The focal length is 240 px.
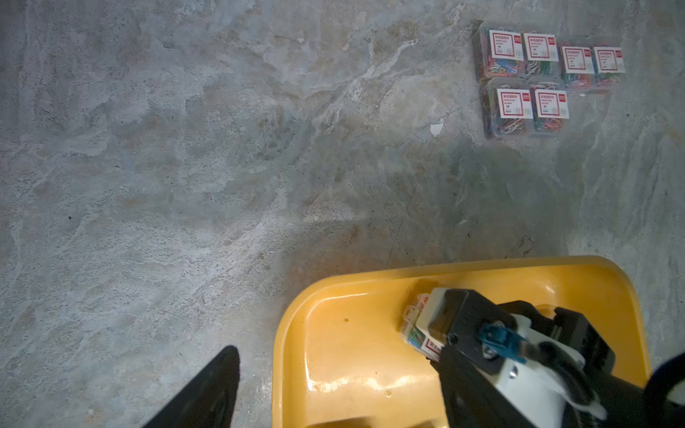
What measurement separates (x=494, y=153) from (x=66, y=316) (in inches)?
18.66

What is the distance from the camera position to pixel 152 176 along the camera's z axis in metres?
0.237

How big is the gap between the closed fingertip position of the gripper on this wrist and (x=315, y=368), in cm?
17.2

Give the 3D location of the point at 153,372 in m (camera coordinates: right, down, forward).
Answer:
(-0.169, 0.131, 0.218)

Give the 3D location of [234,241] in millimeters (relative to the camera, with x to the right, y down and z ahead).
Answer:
(-105, 22, 243)

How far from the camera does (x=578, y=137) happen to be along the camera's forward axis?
12.83 inches

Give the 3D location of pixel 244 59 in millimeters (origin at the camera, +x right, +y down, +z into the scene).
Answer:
(-103, -164, 264)

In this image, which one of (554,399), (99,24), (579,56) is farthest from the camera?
(579,56)

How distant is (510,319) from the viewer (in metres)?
0.167

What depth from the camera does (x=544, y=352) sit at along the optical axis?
155mm

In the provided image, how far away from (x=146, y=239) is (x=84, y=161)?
9.0cm

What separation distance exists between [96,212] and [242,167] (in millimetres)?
136

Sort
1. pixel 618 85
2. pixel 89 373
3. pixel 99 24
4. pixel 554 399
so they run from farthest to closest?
pixel 618 85
pixel 99 24
pixel 89 373
pixel 554 399

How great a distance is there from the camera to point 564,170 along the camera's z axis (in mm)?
317

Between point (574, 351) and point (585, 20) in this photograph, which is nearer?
point (574, 351)

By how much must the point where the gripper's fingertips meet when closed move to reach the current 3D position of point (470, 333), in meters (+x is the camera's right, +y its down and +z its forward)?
(0.091, 0.024, 0.069)

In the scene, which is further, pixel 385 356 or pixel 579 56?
pixel 579 56

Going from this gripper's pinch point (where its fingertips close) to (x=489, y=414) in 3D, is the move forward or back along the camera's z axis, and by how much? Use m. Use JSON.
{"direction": "back", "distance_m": 0.032}

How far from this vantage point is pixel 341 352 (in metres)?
0.245

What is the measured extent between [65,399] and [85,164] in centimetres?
19.5

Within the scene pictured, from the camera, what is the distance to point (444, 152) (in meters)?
0.292

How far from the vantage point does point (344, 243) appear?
0.262 meters

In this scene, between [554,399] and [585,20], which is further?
[585,20]

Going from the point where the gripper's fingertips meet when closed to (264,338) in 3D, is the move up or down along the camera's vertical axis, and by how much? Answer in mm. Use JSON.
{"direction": "down", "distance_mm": 61}

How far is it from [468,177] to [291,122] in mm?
220

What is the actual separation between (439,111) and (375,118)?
3.33 inches

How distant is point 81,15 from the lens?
240 millimetres
